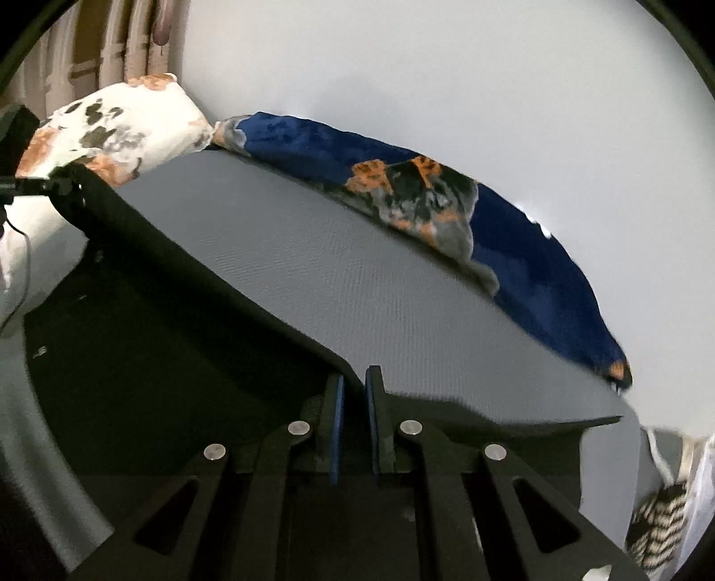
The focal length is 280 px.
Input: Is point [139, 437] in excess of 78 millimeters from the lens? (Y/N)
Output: Y
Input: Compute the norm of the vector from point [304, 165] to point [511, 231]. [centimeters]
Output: Approximately 34.6 centimeters.
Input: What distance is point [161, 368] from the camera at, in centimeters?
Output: Maybe 16.6 centimeters.
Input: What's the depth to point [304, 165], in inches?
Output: Roughly 16.7 inches.
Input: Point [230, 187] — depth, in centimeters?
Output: It's about 41.7 centimeters away.
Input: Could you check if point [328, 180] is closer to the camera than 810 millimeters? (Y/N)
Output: Y
